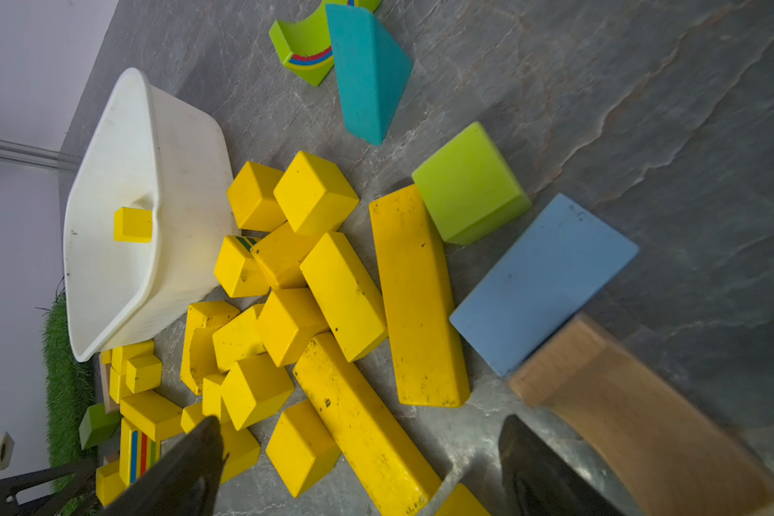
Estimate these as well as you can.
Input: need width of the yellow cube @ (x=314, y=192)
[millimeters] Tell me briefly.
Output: My estimate is 39 millimetres.
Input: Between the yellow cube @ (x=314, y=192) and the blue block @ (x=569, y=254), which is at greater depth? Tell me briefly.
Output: That would be the yellow cube.
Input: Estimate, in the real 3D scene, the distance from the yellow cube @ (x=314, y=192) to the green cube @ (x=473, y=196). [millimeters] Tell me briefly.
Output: The distance is about 81 millimetres.
